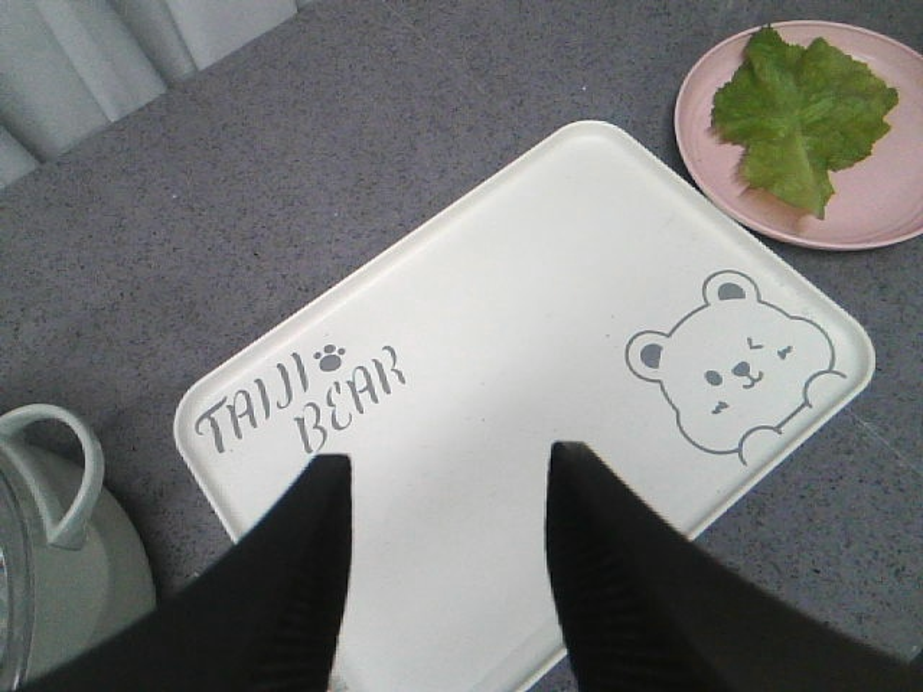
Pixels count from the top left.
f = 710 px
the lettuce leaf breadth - 4.2 inches
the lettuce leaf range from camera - 19.8 inches
